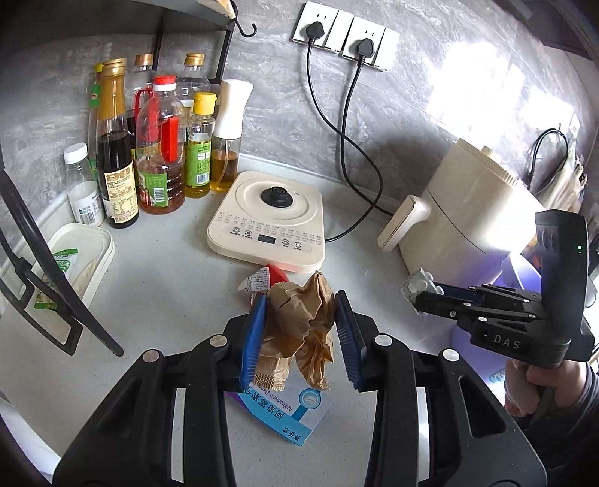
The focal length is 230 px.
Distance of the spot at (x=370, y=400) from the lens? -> 21.2 cm.
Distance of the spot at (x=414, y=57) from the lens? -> 28.6 cm.
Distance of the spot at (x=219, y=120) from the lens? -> 33.6 cm.
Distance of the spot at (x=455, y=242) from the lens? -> 29.6 cm.
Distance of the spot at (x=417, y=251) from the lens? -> 36.9 cm.
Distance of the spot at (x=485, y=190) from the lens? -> 24.0 cm.
